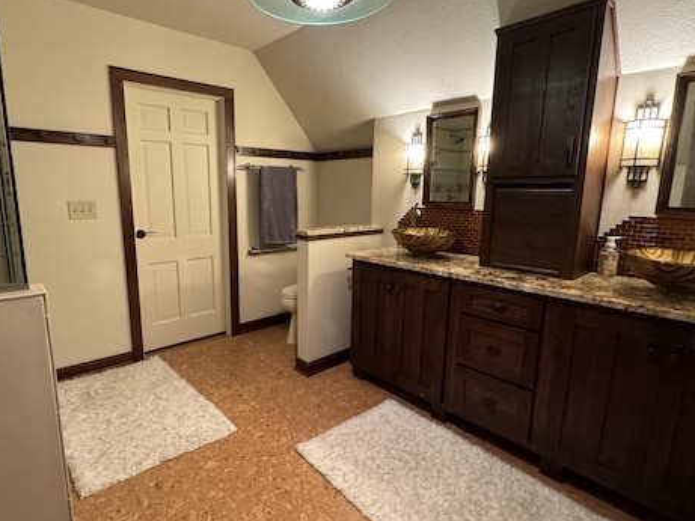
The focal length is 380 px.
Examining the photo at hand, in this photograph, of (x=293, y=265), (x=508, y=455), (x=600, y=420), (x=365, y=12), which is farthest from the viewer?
(x=293, y=265)

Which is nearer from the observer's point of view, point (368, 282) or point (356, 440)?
point (356, 440)

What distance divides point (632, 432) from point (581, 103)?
4.60 ft

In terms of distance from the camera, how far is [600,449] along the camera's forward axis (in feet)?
5.59

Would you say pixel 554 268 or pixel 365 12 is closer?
pixel 365 12

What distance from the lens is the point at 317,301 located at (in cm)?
263

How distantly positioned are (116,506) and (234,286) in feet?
6.31

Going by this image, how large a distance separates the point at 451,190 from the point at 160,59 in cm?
229

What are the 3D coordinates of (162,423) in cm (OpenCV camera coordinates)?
(-107, 93, 204)

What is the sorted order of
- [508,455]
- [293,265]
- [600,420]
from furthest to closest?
[293,265] → [508,455] → [600,420]

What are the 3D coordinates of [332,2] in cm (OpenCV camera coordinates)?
(-6, -91, 133)

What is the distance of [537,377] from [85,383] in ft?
8.95

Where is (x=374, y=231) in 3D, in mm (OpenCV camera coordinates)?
(190, -231, 3015)

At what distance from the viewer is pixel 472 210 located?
106 inches

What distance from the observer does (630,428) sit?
1633mm

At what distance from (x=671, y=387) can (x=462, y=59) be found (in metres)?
1.94

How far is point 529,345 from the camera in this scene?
6.12 ft

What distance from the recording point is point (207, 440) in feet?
6.36

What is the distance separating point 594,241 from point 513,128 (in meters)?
0.75

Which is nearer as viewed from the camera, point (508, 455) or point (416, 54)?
point (508, 455)

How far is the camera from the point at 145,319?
283cm

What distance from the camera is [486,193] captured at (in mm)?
2139

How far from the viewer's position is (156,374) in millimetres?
2584
